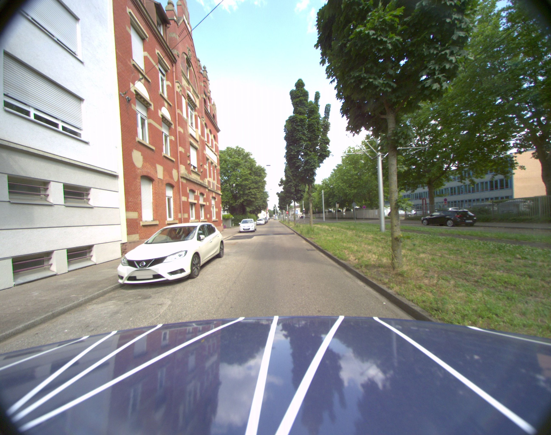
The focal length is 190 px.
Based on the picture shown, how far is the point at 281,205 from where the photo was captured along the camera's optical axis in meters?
53.0

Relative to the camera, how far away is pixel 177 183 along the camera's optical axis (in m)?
13.3

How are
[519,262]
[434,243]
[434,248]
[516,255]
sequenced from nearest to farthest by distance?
1. [519,262]
2. [516,255]
3. [434,248]
4. [434,243]

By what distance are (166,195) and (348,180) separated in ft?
143

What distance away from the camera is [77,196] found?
661cm

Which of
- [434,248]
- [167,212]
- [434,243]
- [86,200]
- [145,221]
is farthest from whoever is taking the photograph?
[167,212]

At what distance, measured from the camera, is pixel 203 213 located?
710 inches

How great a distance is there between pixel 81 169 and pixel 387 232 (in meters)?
15.9

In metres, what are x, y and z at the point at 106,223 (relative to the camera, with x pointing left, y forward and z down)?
(6.66, 7.60, 0.15)

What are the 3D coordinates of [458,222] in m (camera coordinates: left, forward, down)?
(-15.00, 15.94, 0.27)

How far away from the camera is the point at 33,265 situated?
531 centimetres

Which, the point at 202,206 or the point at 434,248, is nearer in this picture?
the point at 434,248

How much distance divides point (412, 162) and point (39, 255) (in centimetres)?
2979

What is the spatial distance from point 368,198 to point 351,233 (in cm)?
2852

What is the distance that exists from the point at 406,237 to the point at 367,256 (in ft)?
17.3

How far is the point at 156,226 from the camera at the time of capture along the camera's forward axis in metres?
10.6

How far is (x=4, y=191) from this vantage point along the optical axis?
15.7 ft

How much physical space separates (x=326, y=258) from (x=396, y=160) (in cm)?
434

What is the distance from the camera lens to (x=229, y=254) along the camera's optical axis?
911cm

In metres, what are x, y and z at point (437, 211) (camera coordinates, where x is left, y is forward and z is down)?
(-20.23, 24.31, -1.06)

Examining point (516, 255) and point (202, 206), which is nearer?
point (516, 255)

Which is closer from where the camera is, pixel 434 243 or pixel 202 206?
pixel 434 243

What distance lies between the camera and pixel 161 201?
11.3 meters
